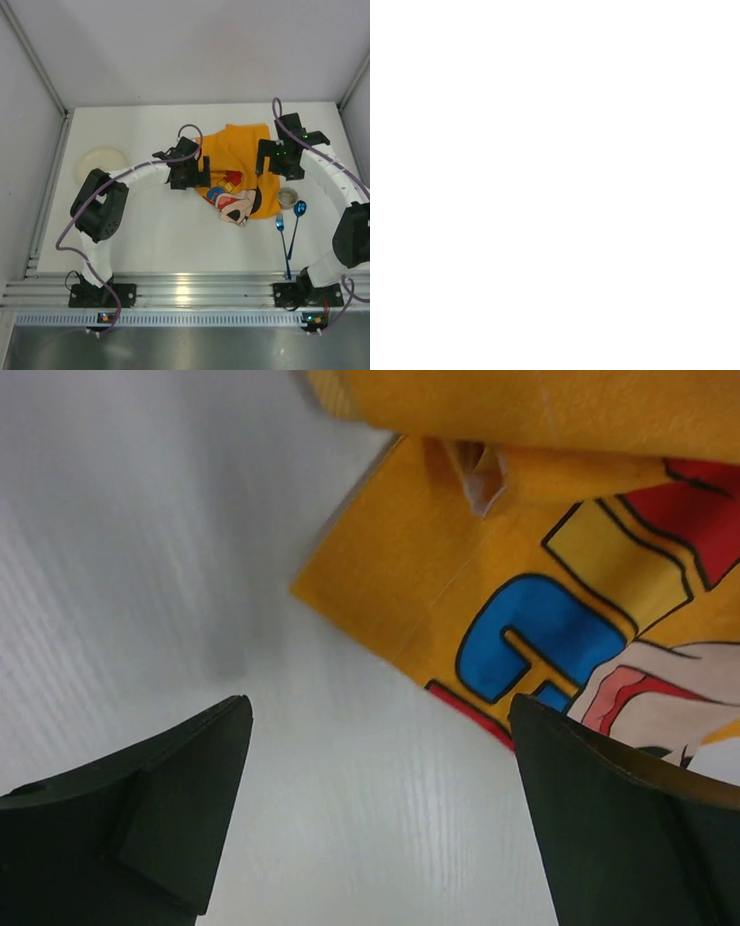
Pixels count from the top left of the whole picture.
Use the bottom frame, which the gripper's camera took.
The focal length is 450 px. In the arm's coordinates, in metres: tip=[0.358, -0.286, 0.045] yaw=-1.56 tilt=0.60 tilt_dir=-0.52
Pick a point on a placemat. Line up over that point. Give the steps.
Placemat: at (463, 602)
Spot straight below the gripper: (361, 681)
Offset right in the picture ≈ 0.039 m
Offset up in the picture ≈ 0.028 m
Picture right, in the arm's axes = (cos(yaw), sin(yaw)) = (cos(-1.56), sin(-1.56)) = (0.011, -1.000)
Picture up, in the arm's axes = (-sin(yaw), cos(yaw)) = (1.000, 0.011)
Move = offset right × picture right + offset up × picture up = 0.039 × (0.011, -1.000) + 0.028 × (1.000, 0.011) = (0.028, -0.039) m
Goal = tip + move = (0.358, -0.286) + (0.028, -0.039) = (0.386, -0.325) m
Length of the move = √(0.028² + (-0.039)²) = 0.048 m
Already lined up (within 0.02 m)? 0.048 ≥ 0.02, so no
